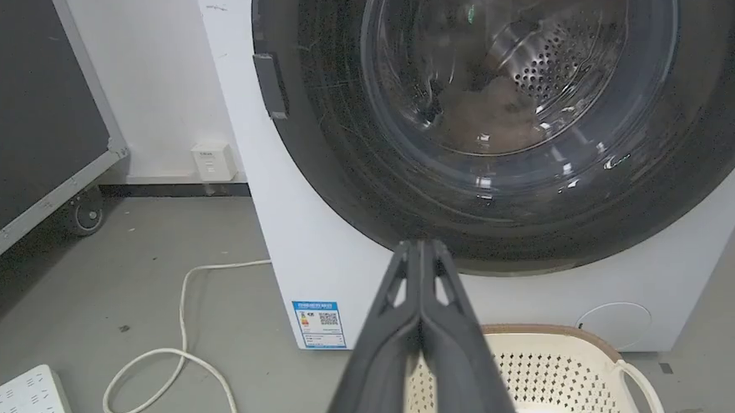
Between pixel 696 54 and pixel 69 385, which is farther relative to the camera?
pixel 69 385

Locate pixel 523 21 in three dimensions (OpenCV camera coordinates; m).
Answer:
(0.160, -0.192, 0.410)

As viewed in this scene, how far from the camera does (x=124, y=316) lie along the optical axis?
87.5 centimetres

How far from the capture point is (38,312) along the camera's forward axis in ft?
3.016

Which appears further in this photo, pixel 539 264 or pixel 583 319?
pixel 583 319

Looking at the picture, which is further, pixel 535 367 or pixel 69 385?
pixel 69 385

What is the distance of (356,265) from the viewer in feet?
1.886

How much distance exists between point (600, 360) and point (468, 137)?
0.334 meters

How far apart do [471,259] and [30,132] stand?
3.177 ft

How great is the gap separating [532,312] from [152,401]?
623 millimetres

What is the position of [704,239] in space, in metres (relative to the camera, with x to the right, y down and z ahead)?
(0.434, 0.041, 0.464)

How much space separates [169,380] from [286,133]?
52.1 centimetres

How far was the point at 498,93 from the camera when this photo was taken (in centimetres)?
45.8

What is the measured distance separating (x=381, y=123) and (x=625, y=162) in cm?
27.2

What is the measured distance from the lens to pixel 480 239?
0.475 meters

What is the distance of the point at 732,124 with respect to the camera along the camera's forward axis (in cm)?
34.5

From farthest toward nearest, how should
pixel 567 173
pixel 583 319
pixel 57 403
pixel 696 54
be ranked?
pixel 57 403 > pixel 583 319 > pixel 567 173 > pixel 696 54

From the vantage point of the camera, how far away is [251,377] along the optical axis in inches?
27.52

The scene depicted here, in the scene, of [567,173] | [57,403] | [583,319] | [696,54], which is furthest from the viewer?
[57,403]

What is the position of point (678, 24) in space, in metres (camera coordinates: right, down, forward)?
(0.287, -0.171, 0.343)

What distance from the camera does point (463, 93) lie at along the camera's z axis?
46.5 centimetres

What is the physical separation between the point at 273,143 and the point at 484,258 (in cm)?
28.2

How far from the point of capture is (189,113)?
1143 millimetres
